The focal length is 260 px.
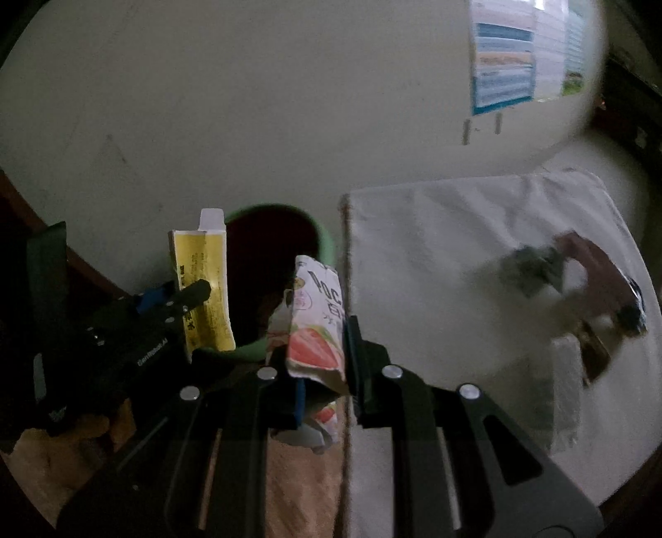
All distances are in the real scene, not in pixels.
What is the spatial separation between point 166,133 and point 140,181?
4.05 inches

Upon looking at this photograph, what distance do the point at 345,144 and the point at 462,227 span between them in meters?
0.304

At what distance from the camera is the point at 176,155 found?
0.356 m

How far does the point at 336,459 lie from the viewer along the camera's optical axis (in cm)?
18.3

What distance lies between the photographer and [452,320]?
0.247m

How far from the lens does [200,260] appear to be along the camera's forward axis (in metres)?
0.204

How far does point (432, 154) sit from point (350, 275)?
19.30 inches

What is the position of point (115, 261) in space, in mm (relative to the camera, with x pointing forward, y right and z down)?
(421, -478, 0)

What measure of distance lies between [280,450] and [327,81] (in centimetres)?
52.3

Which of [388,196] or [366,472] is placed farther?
[388,196]

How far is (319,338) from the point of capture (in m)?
0.092

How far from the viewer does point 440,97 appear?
0.475 meters

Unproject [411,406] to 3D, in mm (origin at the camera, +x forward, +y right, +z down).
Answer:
(61, 23, 41)

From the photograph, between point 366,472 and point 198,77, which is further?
point 198,77

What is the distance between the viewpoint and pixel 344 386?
0.276 ft

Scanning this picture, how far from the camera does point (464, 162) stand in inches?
26.55

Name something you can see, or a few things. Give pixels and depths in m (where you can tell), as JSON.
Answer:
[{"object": "dark packet", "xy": [596, 352]}, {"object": "white cloth", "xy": [455, 257], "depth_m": 0.286}, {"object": "crumpled white strawberry snack packet", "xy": [317, 331], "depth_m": 0.095}]
